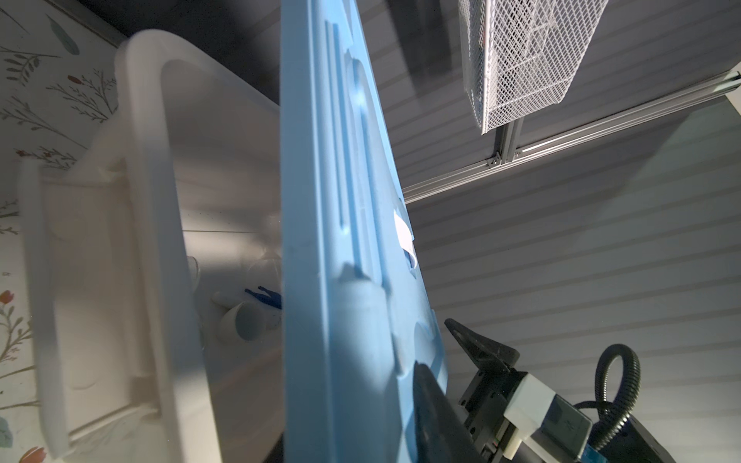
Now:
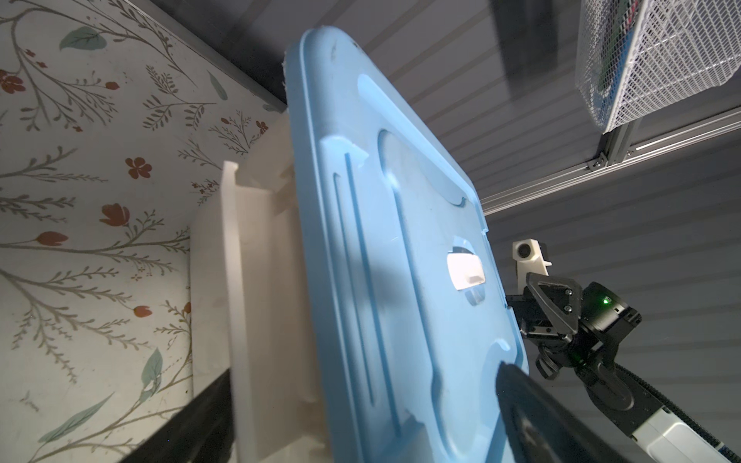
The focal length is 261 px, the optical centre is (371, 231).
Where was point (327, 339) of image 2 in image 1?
moved
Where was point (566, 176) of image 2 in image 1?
[471, 170]
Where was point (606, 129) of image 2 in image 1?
[482, 130]
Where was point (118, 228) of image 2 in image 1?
out of view
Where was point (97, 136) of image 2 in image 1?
out of view
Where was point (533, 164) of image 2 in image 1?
[443, 158]
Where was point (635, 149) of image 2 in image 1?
[521, 151]
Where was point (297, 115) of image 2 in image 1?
moved
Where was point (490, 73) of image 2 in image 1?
[394, 68]
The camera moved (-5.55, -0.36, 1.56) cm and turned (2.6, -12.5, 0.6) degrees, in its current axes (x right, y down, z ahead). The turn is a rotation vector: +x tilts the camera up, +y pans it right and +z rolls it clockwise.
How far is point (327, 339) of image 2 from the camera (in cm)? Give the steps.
Match in image 1: it moved, so can't triangulate
Estimated depth ≈ 7.7 cm
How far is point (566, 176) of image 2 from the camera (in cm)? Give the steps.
Match in image 1: (471, 170)
Lens distortion: small
Corrected for the turn = (471, 170) rotated by (-2.6, 12.5, -0.6) degrees = (541, 175)
Parallax in x = 541 - 566 = -25 px
Pixels from centre = 541 - 371 = 170 px
Depth = (focal length * move right - pixels from centre * move ahead) / parallax = (261 * (-5.55) - 170 * 1.56) / (-25) = (-1448.55 - 265.2) / (-25) = -1713.75 / (-25) = 68.5 cm
